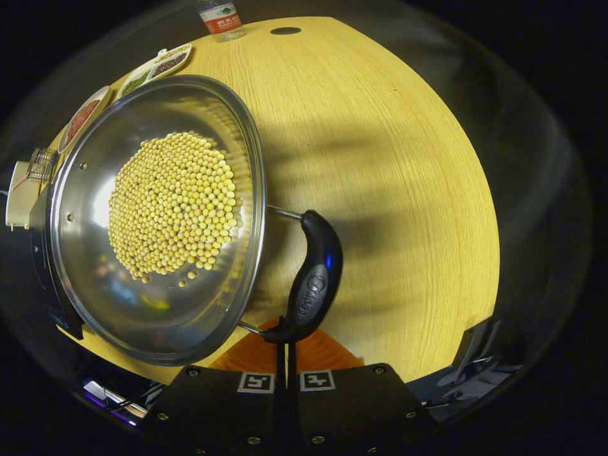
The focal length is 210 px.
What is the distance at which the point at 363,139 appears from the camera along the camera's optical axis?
166 millimetres

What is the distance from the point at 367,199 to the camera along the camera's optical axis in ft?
0.531

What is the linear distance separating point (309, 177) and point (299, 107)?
0.294 ft

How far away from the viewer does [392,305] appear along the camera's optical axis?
0.154m

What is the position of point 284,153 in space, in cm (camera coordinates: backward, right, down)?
(-16.7, -1.6, -7.5)

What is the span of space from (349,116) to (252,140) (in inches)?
5.00

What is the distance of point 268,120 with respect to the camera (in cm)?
17.0

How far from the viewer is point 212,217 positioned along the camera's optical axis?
160 mm

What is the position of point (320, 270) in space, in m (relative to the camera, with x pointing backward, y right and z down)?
(-0.092, 0.008, 0.022)

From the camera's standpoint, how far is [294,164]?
16.6cm

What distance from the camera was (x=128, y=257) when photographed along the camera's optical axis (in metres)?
0.157

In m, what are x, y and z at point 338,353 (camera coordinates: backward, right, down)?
(-0.087, 0.021, 0.075)

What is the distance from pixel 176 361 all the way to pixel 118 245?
0.165 meters

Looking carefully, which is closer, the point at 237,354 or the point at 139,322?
the point at 237,354

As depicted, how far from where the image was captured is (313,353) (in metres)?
0.088

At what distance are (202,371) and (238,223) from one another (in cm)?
12.7

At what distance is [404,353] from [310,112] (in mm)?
287

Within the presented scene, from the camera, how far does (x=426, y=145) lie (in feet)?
0.540

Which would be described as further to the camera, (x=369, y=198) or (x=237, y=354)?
(x=369, y=198)

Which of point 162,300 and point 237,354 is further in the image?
point 162,300

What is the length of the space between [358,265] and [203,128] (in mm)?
201
